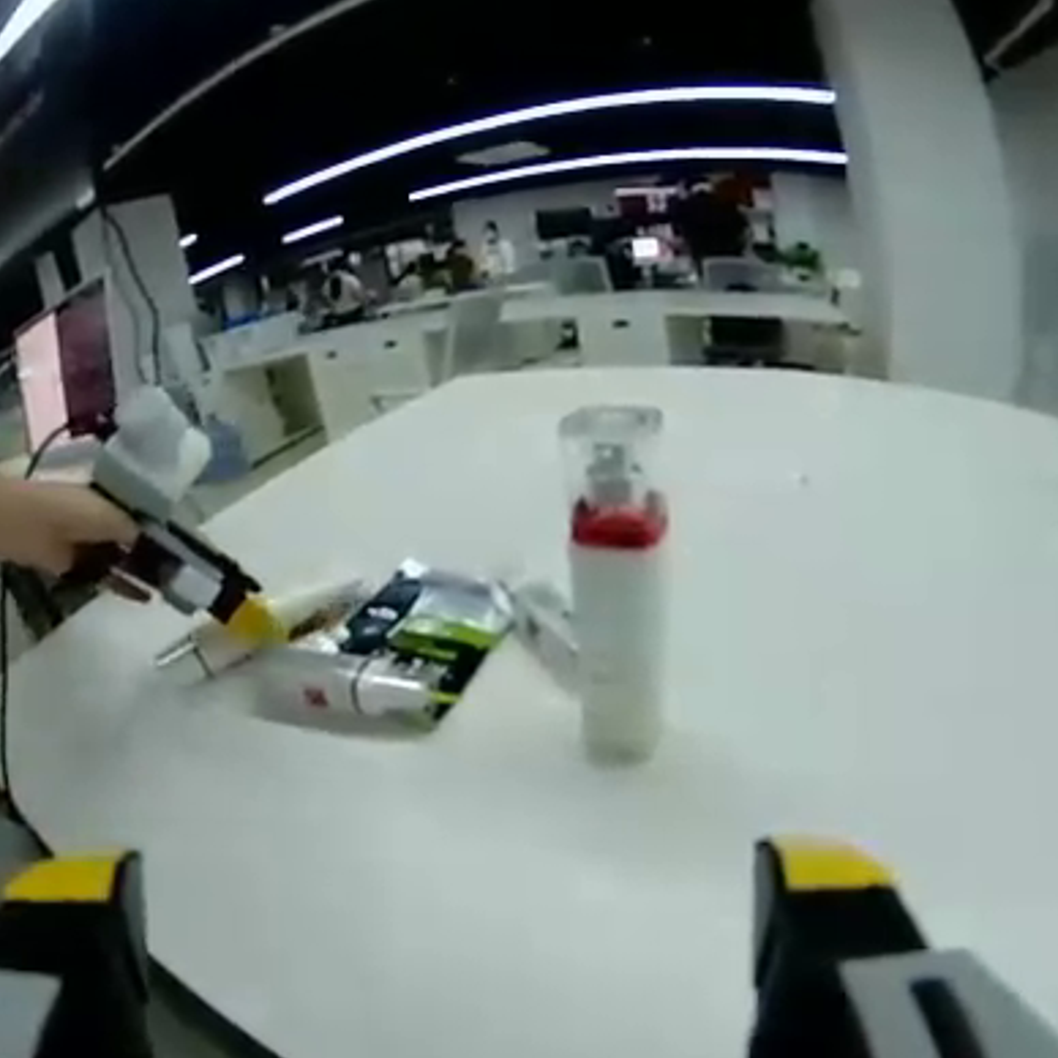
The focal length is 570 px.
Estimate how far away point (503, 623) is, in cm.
39.0
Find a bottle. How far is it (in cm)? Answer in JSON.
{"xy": [620, 519], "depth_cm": 21.3}
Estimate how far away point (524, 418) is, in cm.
82.4
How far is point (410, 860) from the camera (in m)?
0.25
